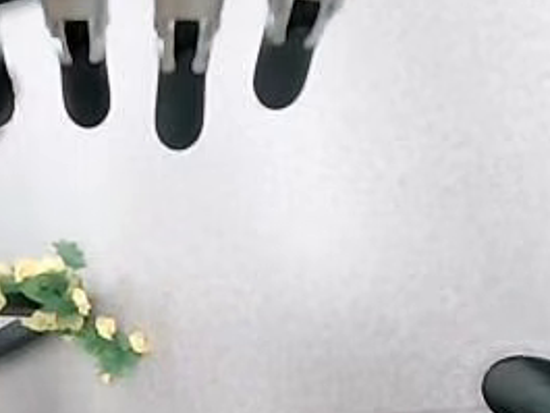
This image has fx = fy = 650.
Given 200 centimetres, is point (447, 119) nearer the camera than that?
yes
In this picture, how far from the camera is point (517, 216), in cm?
62.1 centimetres
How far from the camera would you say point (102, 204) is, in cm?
81.0 centimetres
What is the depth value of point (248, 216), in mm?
717 millimetres
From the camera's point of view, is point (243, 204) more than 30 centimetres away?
yes
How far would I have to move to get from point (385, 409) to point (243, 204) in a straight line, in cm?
24.7 centimetres
